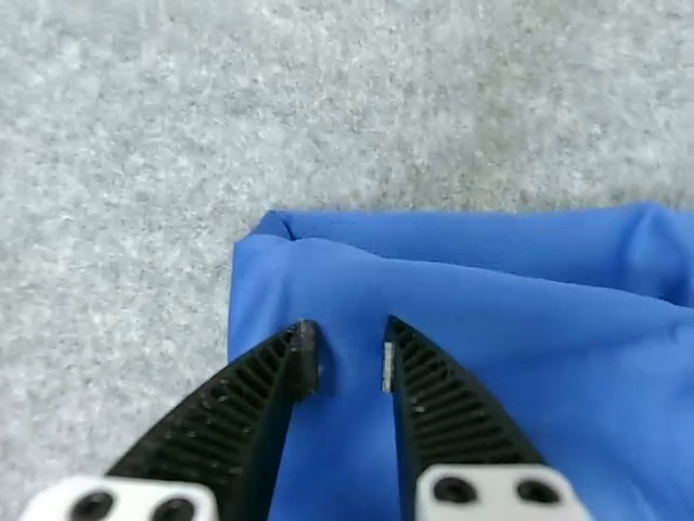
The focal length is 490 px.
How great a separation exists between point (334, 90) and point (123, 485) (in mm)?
107

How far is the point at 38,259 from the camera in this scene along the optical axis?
0.422ft

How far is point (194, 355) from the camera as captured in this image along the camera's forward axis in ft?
0.437

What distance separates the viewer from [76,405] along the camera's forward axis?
130 mm

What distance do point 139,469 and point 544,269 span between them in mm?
113

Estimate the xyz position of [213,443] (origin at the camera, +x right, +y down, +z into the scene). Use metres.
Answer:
(-0.021, 0.033, 0.088)

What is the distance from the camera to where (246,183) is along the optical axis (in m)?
0.135

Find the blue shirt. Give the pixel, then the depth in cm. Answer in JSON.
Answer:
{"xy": [519, 315], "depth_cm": 13.0}

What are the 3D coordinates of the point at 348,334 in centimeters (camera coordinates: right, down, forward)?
(0.4, 2.1, 12.9)

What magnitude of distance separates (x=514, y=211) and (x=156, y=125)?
0.338ft

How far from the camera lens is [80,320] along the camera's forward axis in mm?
130

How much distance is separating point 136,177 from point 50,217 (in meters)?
0.024

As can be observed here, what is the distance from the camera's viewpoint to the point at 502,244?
13.9 centimetres

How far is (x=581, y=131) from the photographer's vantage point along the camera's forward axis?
147mm

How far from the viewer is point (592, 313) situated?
0.426 feet
